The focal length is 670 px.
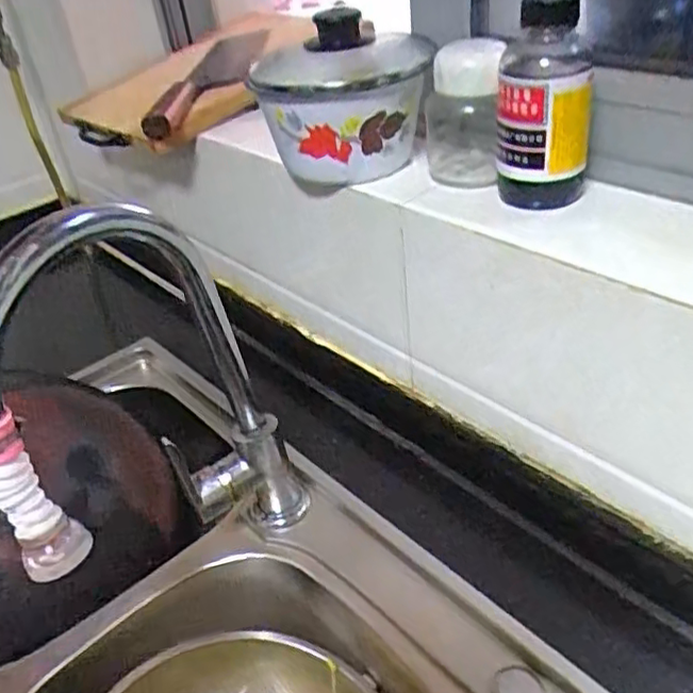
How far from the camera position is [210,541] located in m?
0.67

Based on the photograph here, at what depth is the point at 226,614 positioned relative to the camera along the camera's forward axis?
65.2 centimetres

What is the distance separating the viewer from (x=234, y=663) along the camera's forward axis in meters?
0.65

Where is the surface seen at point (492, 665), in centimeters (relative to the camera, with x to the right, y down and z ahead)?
(11.3, 24.7, 51.7)

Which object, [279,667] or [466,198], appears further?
[279,667]

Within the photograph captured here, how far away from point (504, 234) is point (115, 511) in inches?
18.58

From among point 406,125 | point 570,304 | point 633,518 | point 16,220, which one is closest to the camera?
point 570,304

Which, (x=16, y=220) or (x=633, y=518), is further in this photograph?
(x=16, y=220)

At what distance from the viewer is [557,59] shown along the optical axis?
470mm

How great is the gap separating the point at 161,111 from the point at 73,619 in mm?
545

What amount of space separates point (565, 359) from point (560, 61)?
0.21 metres

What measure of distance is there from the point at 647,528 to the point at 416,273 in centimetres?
28.1

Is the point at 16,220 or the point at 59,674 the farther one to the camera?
the point at 16,220

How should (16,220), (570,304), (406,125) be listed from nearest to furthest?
(570,304), (406,125), (16,220)

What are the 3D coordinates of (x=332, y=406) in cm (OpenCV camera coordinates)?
(-1.6, 6.9, 78.3)

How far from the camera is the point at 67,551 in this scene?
0.42 meters

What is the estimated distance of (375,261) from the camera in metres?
0.68

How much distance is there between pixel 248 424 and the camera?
0.60 meters

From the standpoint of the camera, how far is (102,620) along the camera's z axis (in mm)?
605

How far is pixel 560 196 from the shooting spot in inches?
20.91

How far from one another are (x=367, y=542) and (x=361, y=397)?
17.9 centimetres

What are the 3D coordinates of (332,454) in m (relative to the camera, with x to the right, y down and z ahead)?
(-0.015, 0.120, 0.752)

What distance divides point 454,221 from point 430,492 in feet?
1.00
